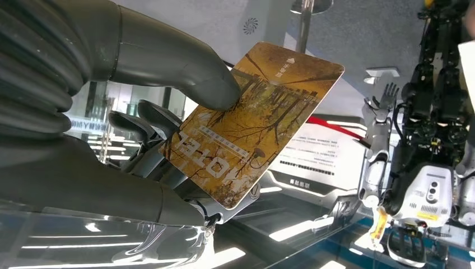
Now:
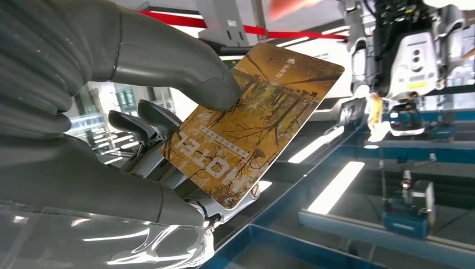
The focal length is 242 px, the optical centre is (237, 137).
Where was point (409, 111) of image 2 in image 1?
[413, 238]
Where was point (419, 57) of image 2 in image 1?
[436, 190]
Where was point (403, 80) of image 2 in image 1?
[415, 207]
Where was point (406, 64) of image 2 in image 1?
[422, 192]
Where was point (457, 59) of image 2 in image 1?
[471, 204]
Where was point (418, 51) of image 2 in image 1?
[435, 184]
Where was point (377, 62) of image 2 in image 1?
[392, 178]
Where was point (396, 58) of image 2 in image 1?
[414, 182]
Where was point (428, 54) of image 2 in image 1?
[445, 190]
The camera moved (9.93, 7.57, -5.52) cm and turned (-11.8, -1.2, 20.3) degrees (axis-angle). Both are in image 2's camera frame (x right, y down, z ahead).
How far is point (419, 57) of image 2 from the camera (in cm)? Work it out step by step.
Match in image 1: (436, 190)
Lens distortion: small
With the camera's turn undone = (436, 190) rotated by (11.8, 1.2, -20.3) degrees = (443, 66)
Parallax in x = 443 − 419 = 24 px
Pixels from centre = 443 − 237 = 206 px
Depth = (focal length × move right − pixels from centre × move ahead) / parallax = (242 × 9.93 − 206 × (-5.52)) / 24 = (2403.06 − (-1137.12)) / 24 = 3540.18 / 24 = 147.5 cm
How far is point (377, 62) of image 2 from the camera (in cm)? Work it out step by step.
Match in image 1: (392, 178)
Lens distortion: small
With the camera's turn undone = (392, 178) rotated by (11.8, 1.2, -20.3) degrees = (397, 71)
Parallax in x = 397 − 377 = 20 px
Pixels from centre = 397 − 237 = 160 px
Depth = (focal length × move right − pixels from centre × move ahead) / parallax = (242 × 9.93 − 160 × (-5.52)) / 20 = (2403.06 − (-883.2)) / 20 = 3286.26 / 20 = 164.3 cm
